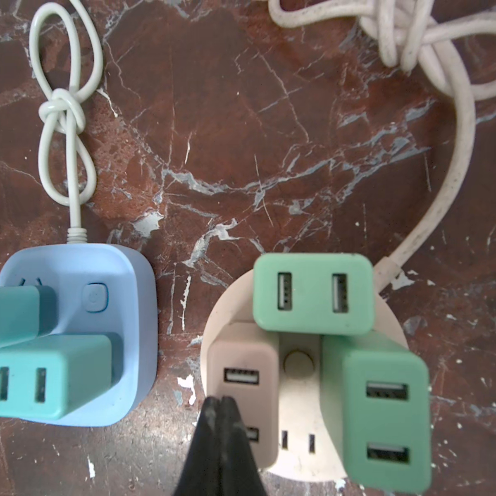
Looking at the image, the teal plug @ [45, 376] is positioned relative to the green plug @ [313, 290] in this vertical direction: down.
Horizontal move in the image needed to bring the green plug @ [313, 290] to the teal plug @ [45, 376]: left.
